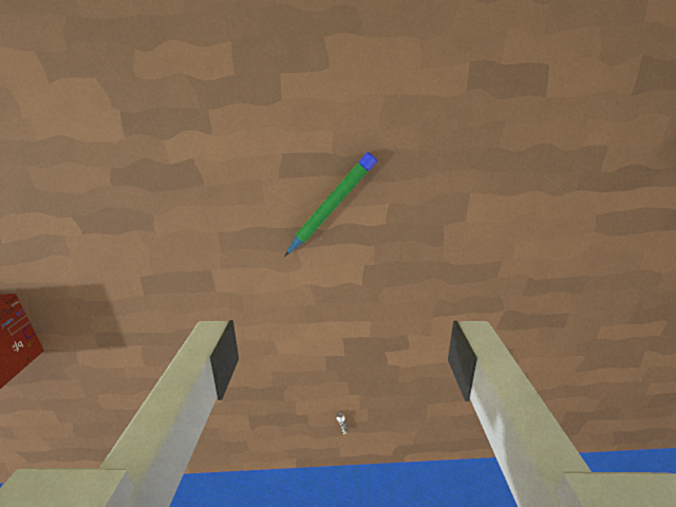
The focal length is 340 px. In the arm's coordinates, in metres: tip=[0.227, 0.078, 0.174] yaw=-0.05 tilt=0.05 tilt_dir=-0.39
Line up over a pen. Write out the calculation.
Pen: pixel (333, 201)
Where the gripper would land: (334, 215)
Gap right in the image ≈ -0.001 m
Gap up in the image ≈ 0.014 m
Image right, in the arm's axes = (cos(yaw), sin(yaw)) = (cos(-0.05), sin(-0.05)) = (0.999, -0.050)
Image up, in the arm's axes = (-sin(yaw), cos(yaw)) = (0.050, 0.999)
Move = gap right × image right + gap up × image up = -0.001 × (0.999, -0.050) + 0.014 × (0.050, 0.999) = (0.000, 0.014) m
New position = tip + move = (0.227, 0.078) + (0.000, 0.014) = (0.227, 0.092) m
Length of the move = √(0.000² + 0.014²) = 0.014 m
Lined up before the move (within 0.02 m)? 0.014 < 0.02, so yes
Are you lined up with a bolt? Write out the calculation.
Bolt: pixel (342, 423)
Where the gripper would land: (334, 215)
Gap right in the image ≈ 0.006 m
Gap up in the image ≈ -0.218 m
Image right, in the arm's axes = (cos(yaw), sin(yaw)) = (cos(-0.05), sin(-0.05)) = (0.999, -0.050)
Image up, in the arm's axes = (-sin(yaw), cos(yaw)) = (0.050, 0.999)
Move = gap right × image right + gap up × image up = 0.006 × (0.999, -0.050) + (-0.218) × (0.050, 0.999) = (-0.005, -0.218) m
New position = tip + move = (0.227, 0.078) + (-0.005, -0.218) = (0.222, -0.140) m
Length of the move = √((-0.005)² + (-0.218)²) = 0.218 m
Lined up (within 0.02 m)? 0.218 ≥ 0.02, so no
